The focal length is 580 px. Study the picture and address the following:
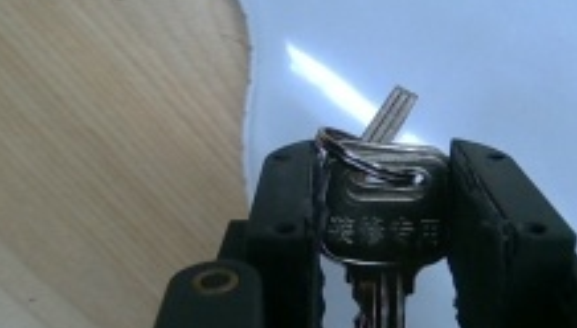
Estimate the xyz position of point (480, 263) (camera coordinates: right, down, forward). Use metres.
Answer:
(0.029, 0.015, 0.083)

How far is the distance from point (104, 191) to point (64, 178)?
0.01 meters

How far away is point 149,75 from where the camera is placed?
193mm

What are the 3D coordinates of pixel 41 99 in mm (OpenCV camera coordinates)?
(-81, -22, 196)

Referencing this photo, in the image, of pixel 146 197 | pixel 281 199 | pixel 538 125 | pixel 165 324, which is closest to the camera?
pixel 165 324

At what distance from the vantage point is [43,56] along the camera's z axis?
198mm

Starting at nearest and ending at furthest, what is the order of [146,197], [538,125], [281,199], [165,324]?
[165,324]
[281,199]
[538,125]
[146,197]

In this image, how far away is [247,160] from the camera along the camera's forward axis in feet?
0.56

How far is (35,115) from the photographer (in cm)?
19.5

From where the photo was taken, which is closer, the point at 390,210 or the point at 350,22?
the point at 390,210

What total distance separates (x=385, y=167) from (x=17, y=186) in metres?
0.14

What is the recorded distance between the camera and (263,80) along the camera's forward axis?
0.572 ft

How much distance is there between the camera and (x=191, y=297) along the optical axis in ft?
0.23

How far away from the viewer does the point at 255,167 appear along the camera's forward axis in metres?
0.17

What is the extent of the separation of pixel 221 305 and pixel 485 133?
12.2cm

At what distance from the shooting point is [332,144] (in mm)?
105

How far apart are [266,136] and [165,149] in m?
0.04

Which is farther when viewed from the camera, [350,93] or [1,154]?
[1,154]

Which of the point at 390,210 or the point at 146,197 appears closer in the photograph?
the point at 390,210

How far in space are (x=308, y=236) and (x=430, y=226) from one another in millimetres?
31

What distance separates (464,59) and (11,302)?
16.0 centimetres

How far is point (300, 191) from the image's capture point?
0.09 metres

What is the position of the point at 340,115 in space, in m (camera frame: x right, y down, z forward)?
(0.016, -0.015, 0.171)
